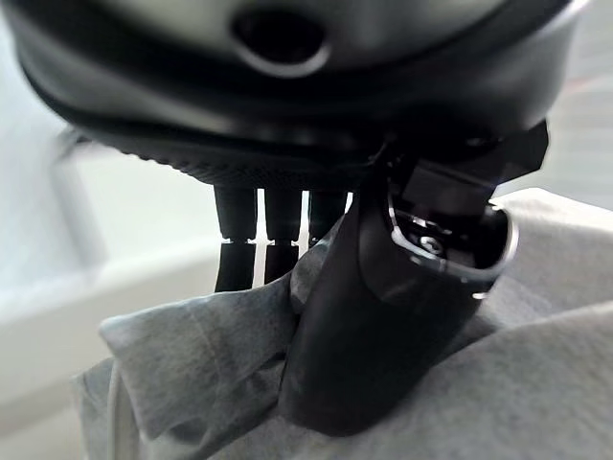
Guess how far the spot at (323, 42) is from the lens. Use cm. Roughly is fine. Say it as you would aloud. five centimetres
Which of the spot at (289, 411) or the spot at (354, 160) is the shorter distance from the camera? the spot at (354, 160)
How far away from the viewer does the spot at (524, 238) sit, in cm? Roughly is fine. Say it as you would aloud. thirteen centimetres
The spot at (519, 360): more than 20 centimetres from the lens or not? Answer yes or no. no
